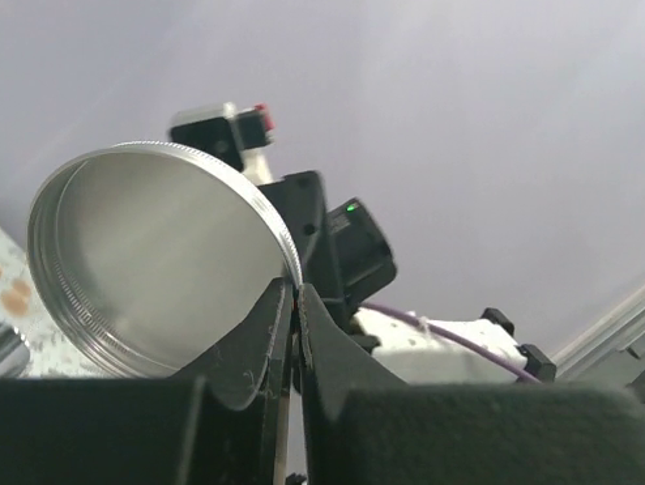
the spot at pixel (94,89) depth estimate ... 0.716 meters.
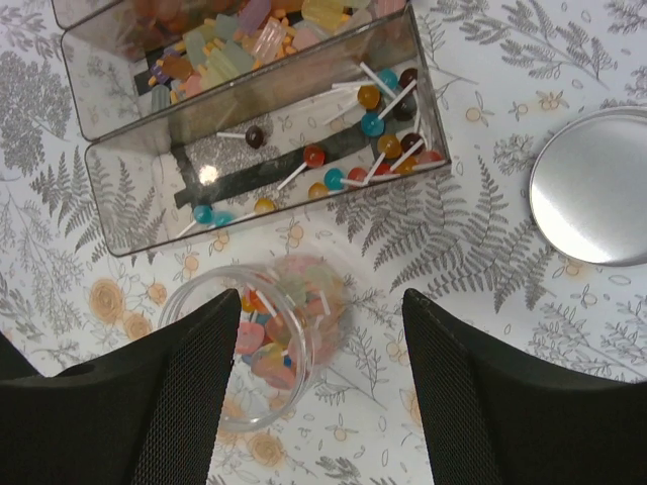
the spot at pixel (151,83) depth estimate ... 0.313 meters.
